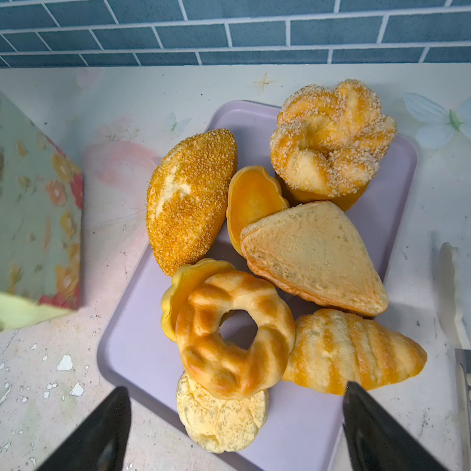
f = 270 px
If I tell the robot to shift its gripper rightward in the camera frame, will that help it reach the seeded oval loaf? no
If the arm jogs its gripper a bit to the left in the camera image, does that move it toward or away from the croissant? away from
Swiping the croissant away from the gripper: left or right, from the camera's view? right
